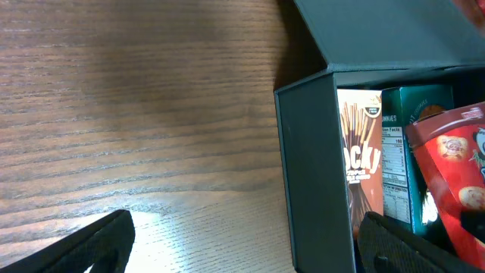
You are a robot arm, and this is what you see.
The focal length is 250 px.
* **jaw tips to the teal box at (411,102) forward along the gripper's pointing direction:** 0.158 m.
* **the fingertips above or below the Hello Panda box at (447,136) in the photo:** Below.
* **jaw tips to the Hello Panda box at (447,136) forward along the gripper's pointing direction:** 0.118 m.
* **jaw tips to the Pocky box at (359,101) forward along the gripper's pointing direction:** 0.153 m.
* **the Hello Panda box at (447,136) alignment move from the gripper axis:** Right: 0.176 m / down: 0.020 m.
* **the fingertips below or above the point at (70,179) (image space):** Below.
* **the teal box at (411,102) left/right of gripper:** Right.
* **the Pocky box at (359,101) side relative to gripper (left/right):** Right.
